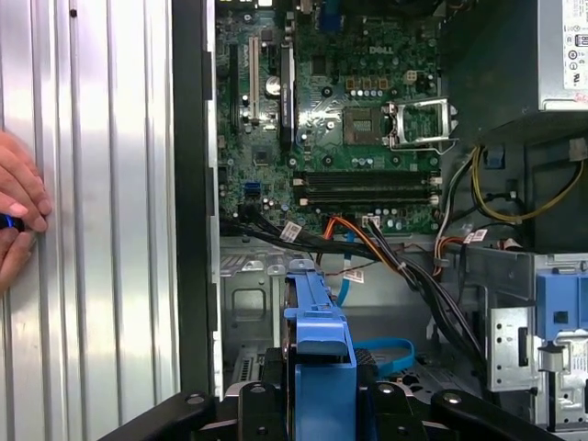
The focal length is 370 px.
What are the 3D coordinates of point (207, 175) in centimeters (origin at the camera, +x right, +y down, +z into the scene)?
(-5.6, -3.3, 23.9)

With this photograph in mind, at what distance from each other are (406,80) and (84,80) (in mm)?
354

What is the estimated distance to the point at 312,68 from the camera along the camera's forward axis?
39.5 cm

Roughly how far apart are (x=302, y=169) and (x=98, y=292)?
26.3 cm

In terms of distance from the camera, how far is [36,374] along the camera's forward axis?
15.63 inches

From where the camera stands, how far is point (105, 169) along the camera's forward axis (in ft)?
1.312

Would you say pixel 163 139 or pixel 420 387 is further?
pixel 163 139

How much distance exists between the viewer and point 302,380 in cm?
12.7

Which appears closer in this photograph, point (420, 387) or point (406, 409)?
point (406, 409)

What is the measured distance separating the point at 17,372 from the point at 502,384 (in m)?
0.476

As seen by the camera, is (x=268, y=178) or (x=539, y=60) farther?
(x=268, y=178)

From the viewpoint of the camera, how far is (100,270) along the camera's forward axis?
1.315 feet

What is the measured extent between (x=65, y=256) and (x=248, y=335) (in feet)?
0.722

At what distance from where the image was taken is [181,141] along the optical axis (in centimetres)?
23.3

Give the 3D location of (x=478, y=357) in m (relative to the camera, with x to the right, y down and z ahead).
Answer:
(0.151, 0.108, 0.294)

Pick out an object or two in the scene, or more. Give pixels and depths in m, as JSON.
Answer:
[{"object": "bracket", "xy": [316, 340], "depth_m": 0.128}]

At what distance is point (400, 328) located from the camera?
1.395ft

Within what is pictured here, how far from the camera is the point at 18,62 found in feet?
1.289
